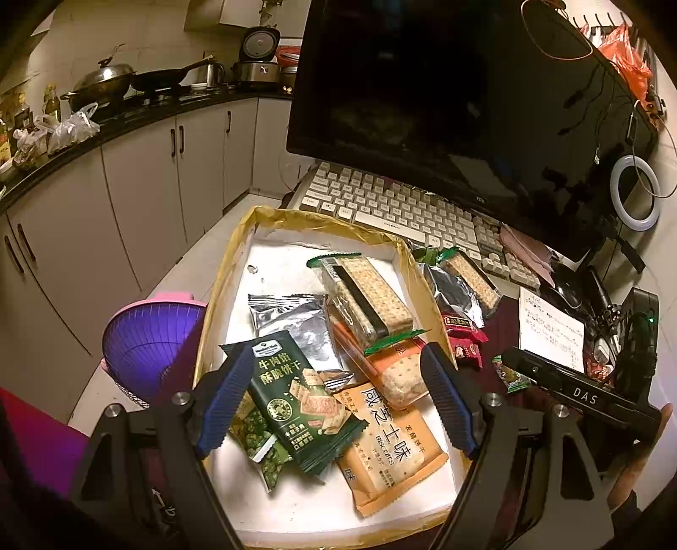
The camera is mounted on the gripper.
### Which has the larger depth value, the spot at column 128, row 298 or the spot at column 395, row 155? Format: JSON
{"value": "spot at column 128, row 298"}

### Which of the spot at column 210, row 100 or the spot at column 484, row 424 is the shorter distance from the camera? Format: JSON
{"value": "spot at column 484, row 424"}

### Guess how far the spot at column 313, row 108 is from the lens. In centimeters, please. Round it. Format: JSON
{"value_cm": 34}

### Can you see whether the spot at column 202, row 178 or the spot at column 246, row 466 is farther from the camera? Format: JSON
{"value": "spot at column 202, row 178"}

